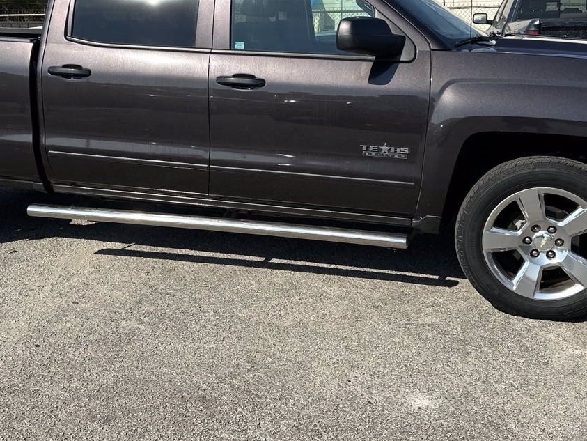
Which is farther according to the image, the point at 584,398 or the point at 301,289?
the point at 301,289

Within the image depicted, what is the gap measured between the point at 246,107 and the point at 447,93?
1051 mm

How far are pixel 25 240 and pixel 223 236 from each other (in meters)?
1.32

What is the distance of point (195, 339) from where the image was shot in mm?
3797

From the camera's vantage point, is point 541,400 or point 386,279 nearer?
point 541,400

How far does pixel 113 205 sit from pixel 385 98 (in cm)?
267

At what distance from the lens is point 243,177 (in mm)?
4345

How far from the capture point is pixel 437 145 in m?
4.02

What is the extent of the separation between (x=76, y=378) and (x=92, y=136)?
162 centimetres

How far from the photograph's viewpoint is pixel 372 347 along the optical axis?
3.74 metres

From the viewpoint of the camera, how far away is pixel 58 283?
4.48m

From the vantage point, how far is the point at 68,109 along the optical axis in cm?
450

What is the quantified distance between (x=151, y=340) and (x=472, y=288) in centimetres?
183

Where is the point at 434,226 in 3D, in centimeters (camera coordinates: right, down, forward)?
(74, 3, 421)

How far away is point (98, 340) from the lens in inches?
148

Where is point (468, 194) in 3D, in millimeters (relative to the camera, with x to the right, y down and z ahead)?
(901, -140, 4143)

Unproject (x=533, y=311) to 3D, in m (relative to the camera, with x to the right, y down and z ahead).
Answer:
(1.19, 0.45, 4.04)

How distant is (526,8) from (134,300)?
8474 millimetres

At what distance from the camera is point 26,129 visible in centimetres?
458

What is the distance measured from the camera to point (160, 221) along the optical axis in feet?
14.6

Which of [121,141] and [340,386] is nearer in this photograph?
[340,386]
